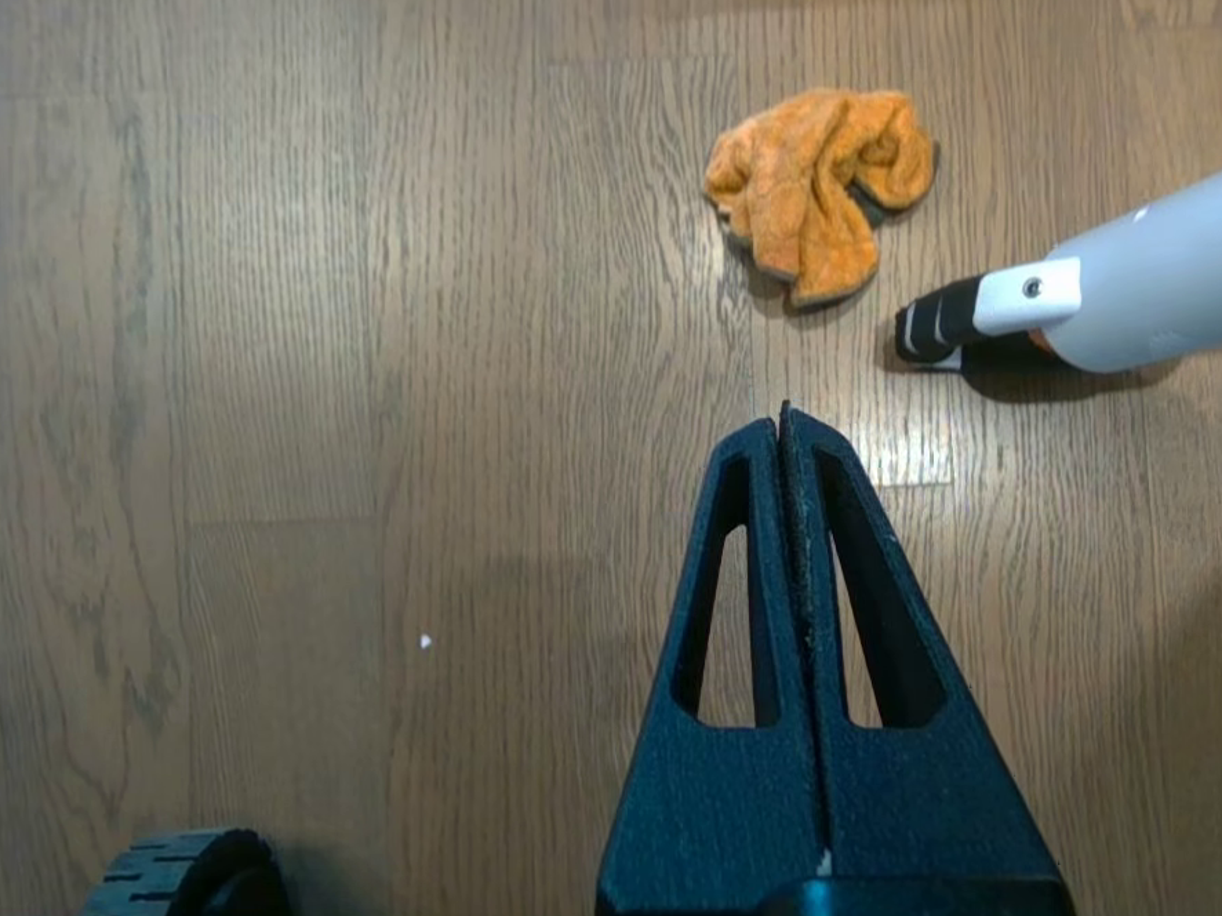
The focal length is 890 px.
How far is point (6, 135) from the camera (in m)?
0.60
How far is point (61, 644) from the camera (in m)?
0.58
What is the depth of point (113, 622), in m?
0.58
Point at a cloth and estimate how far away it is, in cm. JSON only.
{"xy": [817, 188], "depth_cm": 53.4}
